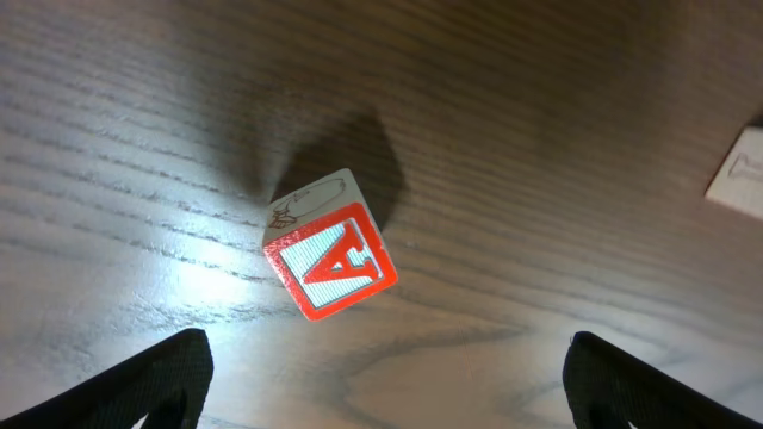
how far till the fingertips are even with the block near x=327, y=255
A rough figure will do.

Roughly 2 centimetres

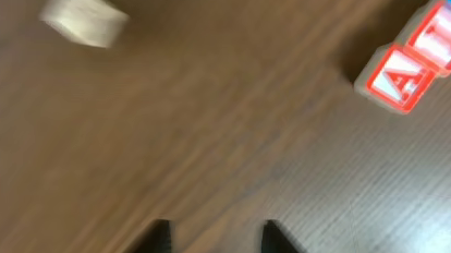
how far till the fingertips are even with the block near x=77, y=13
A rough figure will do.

Roughly 17 centimetres

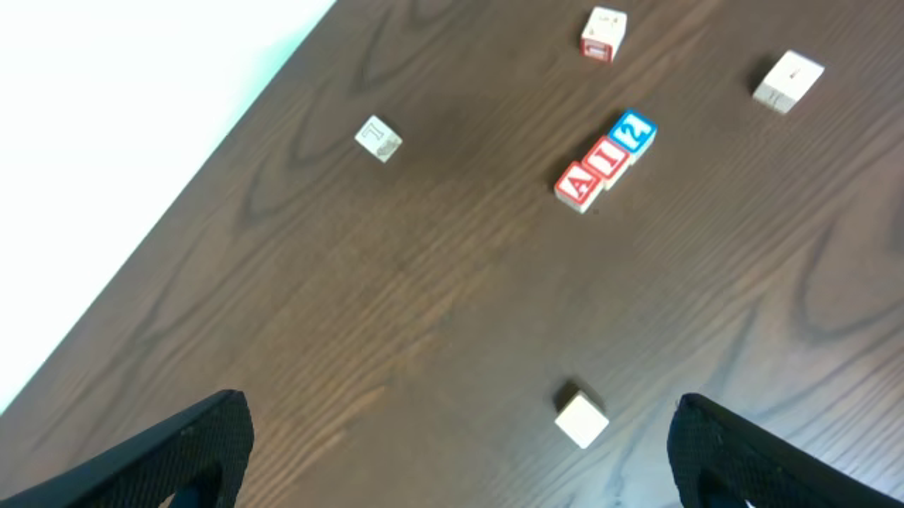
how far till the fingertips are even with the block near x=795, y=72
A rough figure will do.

Roughly 31 centimetres

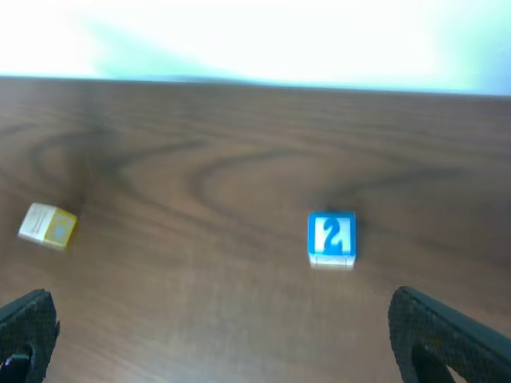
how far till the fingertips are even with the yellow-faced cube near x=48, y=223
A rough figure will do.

Roughly 19 centimetres

